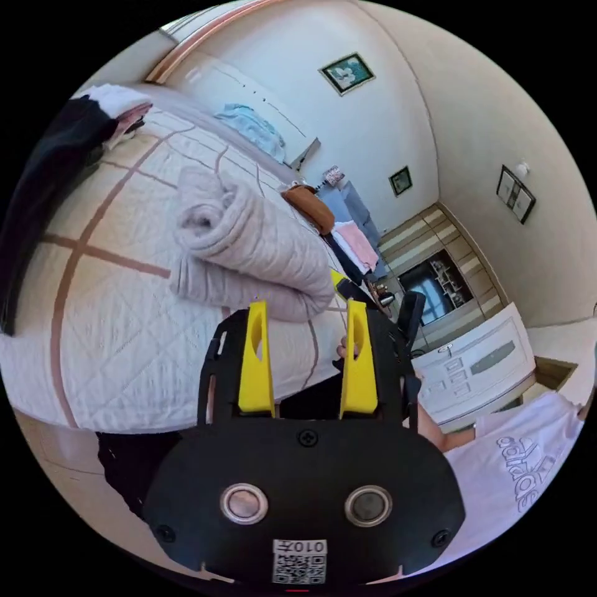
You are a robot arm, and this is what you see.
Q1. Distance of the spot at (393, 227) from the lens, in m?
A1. 3.848 m

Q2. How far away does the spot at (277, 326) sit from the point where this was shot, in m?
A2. 0.290 m

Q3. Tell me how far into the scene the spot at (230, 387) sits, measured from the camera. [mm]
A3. 67 mm

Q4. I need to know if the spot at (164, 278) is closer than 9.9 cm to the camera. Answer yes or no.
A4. No

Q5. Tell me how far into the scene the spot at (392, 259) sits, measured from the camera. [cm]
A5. 393.3 cm

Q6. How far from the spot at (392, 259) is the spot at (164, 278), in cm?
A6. 460.6 cm

